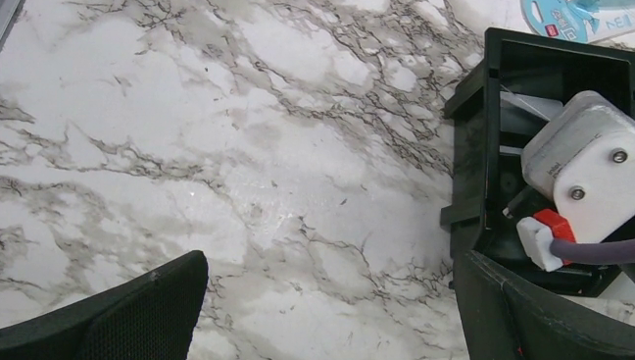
what is distance between the surface at [324, 72] and the surface at [459, 356]
Use metres. Digits only.
Answer: 0.251
At what distance from the camera does the surface at [371, 181] appear (metres)? Digits only.
Answer: 0.338
How far from the camera would you say the surface at [13, 71] is (metres)? Digits only.
Answer: 0.331
Please compute the straight-line distance between the surface at [371, 181] and the surface at [218, 20]. Use metres. Digits only.
Answer: 0.178
From where this photo was taken, how far away is the surface at [219, 114] (metres)? Digits only.
Answer: 0.338
How far away does the surface at [218, 20] sit from the point where this was shot (metres)? Digits only.
Answer: 0.353
Depth to the surface at [417, 58], please. Use metres. Digits only.
Answer: 0.364
How far away does the surface at [459, 356] sit from the point where this was shot (metres)? Digits only.
Answer: 0.317
